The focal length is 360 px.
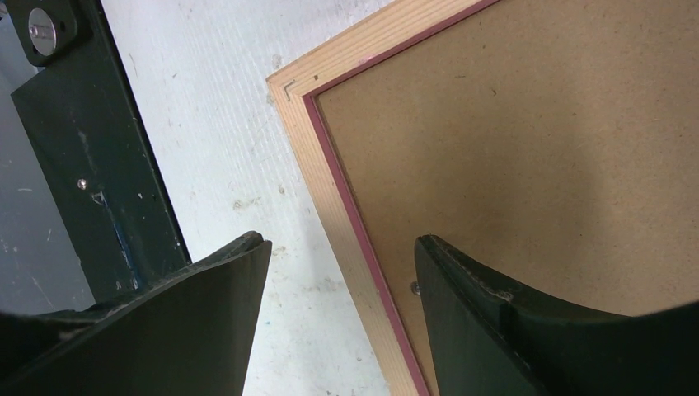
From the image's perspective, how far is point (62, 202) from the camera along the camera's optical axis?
0.301 meters

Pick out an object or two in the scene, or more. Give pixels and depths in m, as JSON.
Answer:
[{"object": "dark metal rail", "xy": [100, 166], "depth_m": 0.267}, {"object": "backing", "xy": [537, 148], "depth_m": 0.135}]

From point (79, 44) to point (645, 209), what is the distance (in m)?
0.333

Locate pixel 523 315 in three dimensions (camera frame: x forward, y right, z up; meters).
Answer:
(0.065, 0.033, -0.022)

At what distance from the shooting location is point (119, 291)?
29.7 cm

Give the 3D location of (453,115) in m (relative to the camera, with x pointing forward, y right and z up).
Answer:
(0.145, 0.043, 0.033)

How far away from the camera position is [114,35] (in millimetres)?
231

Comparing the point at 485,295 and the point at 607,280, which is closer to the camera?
the point at 485,295

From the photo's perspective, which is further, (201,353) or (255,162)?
(255,162)

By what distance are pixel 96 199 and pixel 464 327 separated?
29.7cm

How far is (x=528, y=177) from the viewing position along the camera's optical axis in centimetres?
13.9

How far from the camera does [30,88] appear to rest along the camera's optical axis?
11.07 inches

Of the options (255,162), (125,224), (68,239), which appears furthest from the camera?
(68,239)

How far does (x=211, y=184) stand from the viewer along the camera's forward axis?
0.225 m

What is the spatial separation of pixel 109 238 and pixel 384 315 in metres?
0.239

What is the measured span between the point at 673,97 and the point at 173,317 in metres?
0.157

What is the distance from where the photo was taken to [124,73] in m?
0.235

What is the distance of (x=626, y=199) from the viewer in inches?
4.99
